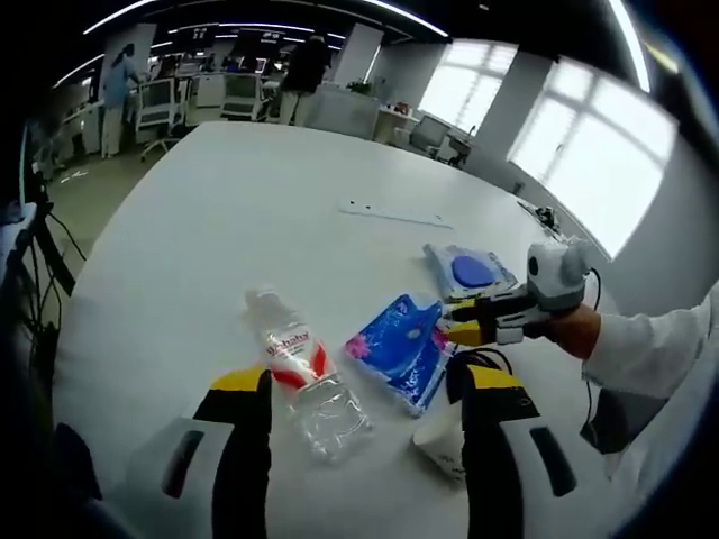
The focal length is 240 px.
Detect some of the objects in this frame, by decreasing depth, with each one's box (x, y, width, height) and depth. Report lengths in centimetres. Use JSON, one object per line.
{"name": "green potted plant", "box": [346, 80, 26, 15], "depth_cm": 271.1}
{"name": "office chair", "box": [392, 115, 58, 44], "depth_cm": 266.2}
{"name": "office chair", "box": [221, 73, 42, 48], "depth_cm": 174.3}
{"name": "office chair", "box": [306, 85, 74, 55], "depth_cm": 127.4}
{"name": "clear plastic bottle", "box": [245, 289, 127, 173], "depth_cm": 15.4}
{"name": "white paper cup", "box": [412, 402, 53, 84], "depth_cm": 15.0}

